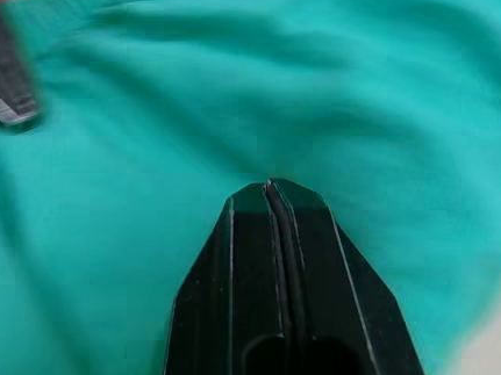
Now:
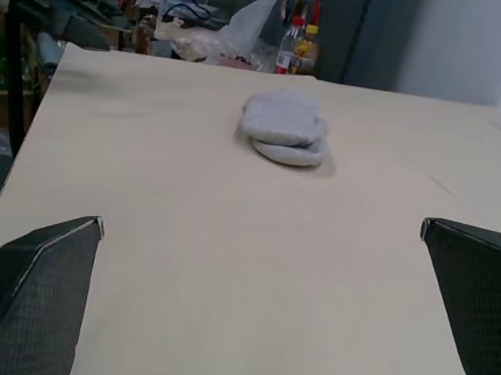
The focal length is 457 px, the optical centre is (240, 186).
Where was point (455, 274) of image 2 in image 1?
on the gripper
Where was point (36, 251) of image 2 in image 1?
on the gripper
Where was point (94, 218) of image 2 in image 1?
on the gripper
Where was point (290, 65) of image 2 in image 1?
out of view
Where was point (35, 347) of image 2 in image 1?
on the gripper
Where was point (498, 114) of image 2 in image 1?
out of view
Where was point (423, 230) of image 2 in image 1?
on the gripper
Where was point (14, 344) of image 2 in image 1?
on the gripper
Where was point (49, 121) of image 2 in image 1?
out of view
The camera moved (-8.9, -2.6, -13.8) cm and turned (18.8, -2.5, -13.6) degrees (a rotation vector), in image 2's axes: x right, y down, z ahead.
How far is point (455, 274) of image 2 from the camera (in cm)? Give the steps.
In image 1: it moves with the camera, so can't triangulate
Depth ≈ 9.1 cm
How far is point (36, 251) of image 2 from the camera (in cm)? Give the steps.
In image 1: it moves with the camera, so can't triangulate
Depth ≈ 7.3 cm
